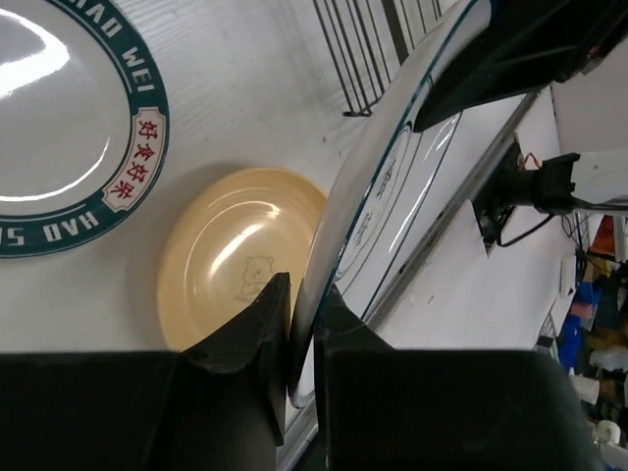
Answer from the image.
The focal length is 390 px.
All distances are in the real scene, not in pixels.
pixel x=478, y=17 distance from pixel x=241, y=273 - 256 millimetres
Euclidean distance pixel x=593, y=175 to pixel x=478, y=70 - 474 millimetres
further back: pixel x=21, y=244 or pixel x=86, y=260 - pixel x=86, y=260
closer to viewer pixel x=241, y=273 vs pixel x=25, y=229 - pixel x=25, y=229
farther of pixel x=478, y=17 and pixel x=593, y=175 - pixel x=593, y=175
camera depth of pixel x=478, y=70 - 165 millimetres
